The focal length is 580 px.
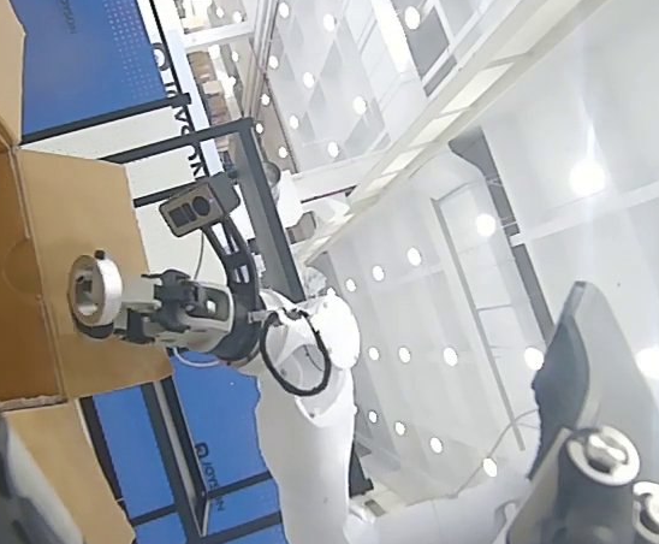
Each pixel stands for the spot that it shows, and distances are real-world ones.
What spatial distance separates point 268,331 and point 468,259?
622.9cm

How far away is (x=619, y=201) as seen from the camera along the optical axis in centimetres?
560.2

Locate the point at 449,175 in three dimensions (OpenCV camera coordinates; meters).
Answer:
(1.335, -1.084, 6.537)

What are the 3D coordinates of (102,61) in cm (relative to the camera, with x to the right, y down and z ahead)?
(-133.5, -123.8, 327.8)

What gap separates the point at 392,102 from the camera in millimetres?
5916

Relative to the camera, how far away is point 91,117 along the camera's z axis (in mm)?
3233

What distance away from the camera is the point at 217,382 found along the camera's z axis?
3.326m

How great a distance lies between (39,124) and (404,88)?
3715 millimetres

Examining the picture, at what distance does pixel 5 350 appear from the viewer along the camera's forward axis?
45.3 centimetres

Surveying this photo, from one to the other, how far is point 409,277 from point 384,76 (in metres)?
2.361

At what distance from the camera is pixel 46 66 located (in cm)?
321.1

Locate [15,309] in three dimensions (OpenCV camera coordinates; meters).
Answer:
(-0.262, 0.032, 0.461)

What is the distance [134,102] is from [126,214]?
3016 mm

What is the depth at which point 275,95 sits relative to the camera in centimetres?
622.5

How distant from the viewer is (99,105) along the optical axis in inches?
127.88

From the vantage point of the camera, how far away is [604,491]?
0.077 m
